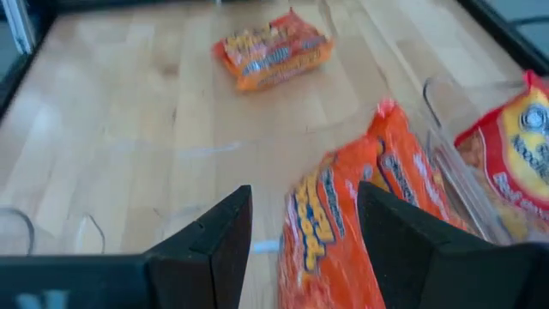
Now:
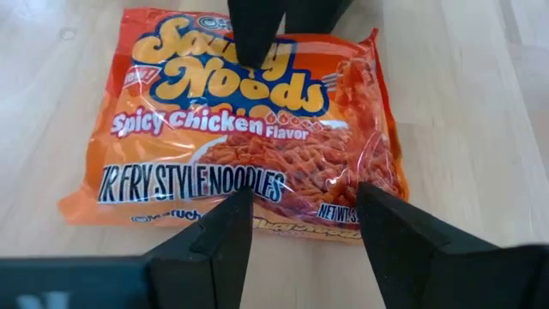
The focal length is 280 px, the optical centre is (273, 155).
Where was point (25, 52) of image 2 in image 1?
[132, 99]
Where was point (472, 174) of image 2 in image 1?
[311, 94]
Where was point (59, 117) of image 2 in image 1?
[150, 114]
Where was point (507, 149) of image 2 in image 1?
[326, 83]
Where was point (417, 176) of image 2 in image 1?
[288, 100]
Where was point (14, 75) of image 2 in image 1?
[131, 106]
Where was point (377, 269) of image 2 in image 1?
on the gripper
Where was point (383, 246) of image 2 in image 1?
on the gripper
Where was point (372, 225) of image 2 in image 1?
on the gripper
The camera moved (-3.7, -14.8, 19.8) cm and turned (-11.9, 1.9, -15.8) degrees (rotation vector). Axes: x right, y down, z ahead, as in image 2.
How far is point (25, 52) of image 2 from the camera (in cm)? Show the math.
Same point in image 1: (132, 99)
Lens distortion: small
With the camera's turn undone = (132, 99) rotated by (11.9, -1.9, 15.8) degrees = (139, -9)
Parallax in x = 139 − 25 = 114 px
Pixels from centre = 139 − 273 = -134 px
Depth = (focal length × move right − pixels from centre × move ahead) ÷ parallax = (280 × (-3.7) − (-134) × 19.8) ÷ 114 = (-1036 − (-2653.2)) ÷ 114 = 1617.2 ÷ 114 = 14.2 cm
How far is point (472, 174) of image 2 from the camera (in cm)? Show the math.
Same point in image 1: (311, 94)
Lens distortion: small
With the camera's turn undone = (311, 94) rotated by (11.9, -1.9, 15.8) degrees = (328, 43)
Parallax in x = 328 − 472 = -144 px
Pixels from centre = 328 − 273 = 55 px
Depth = (focal length × move right − pixels from centre × move ahead) ÷ parallax = (280 × (-3.7) − 55 × 19.8) ÷ (-144) = (-1036 − 1089) ÷ (-144) = -2125 ÷ (-144) = 14.8 cm
